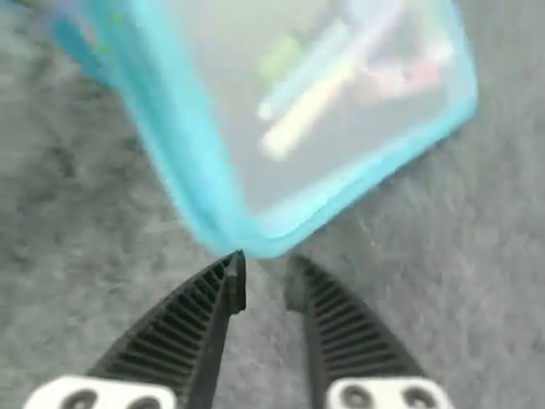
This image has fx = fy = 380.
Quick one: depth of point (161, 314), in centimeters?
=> Somewhere near 9.8 cm.
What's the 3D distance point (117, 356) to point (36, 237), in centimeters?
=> Looks like 13.7 cm.
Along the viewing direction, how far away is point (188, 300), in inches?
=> About 4.1 in from the camera.
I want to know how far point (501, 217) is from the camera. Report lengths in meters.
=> Roughly 0.255 m from the viewpoint.
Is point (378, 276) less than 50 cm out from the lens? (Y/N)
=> Y
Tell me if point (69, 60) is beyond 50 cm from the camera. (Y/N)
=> N
